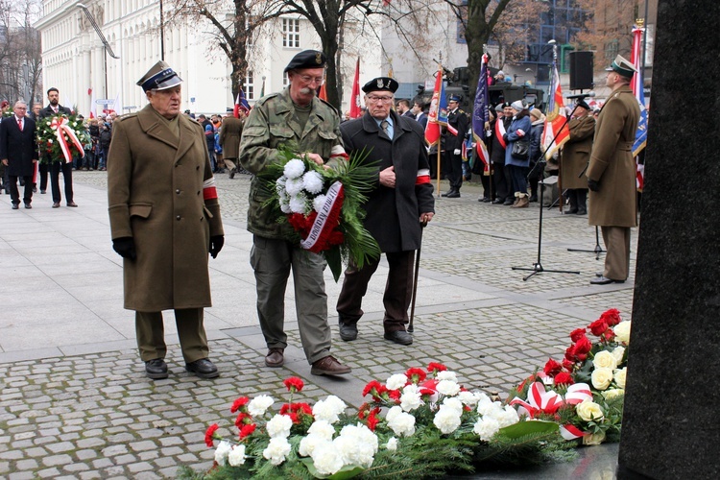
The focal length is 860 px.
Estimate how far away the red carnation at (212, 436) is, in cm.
348.0
